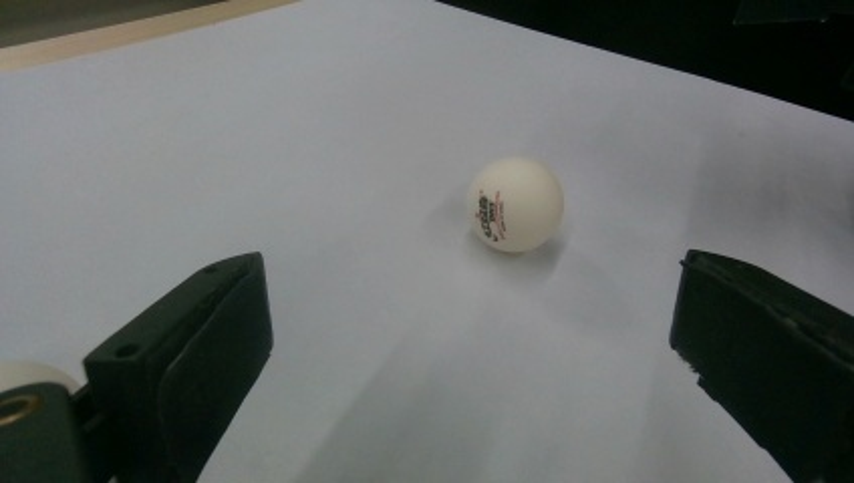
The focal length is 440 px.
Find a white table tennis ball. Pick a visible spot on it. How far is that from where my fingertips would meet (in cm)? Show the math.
Where the fingertips would meet: pixel (464, 270), depth ≈ 11.4 cm
White table tennis ball: pixel (514, 192), depth ≈ 16.7 cm
Ahead = object depth − fingertip depth = 16.7 − 11.4 = 5.3 cm
Right of the fingertips ≈ 2.4 cm
Down from the fingertips ≈ -2.6 cm
Straight-line distance = √(ahead² + right² + down²) = √(5.3² + 2.4² + (-2.6)²) = 6.4 cm
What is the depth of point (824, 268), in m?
0.207
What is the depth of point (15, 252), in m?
0.168
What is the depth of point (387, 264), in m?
0.182
